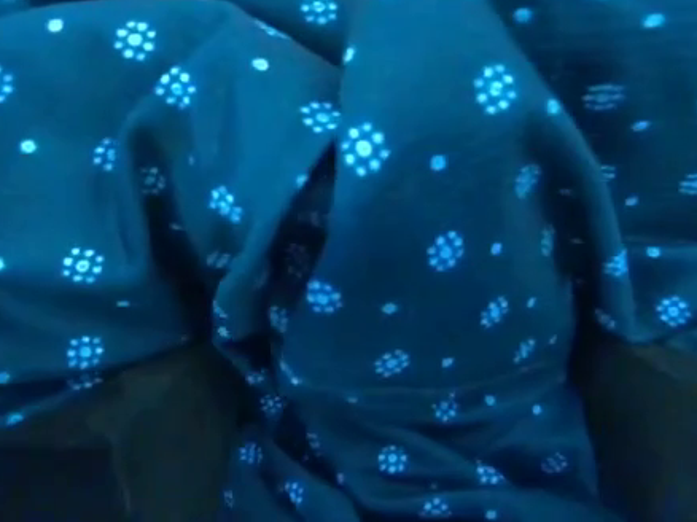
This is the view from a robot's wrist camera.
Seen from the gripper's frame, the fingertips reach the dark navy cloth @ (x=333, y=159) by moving 0.6 inches to the left, 1.6 inches up and 0.8 inches back.
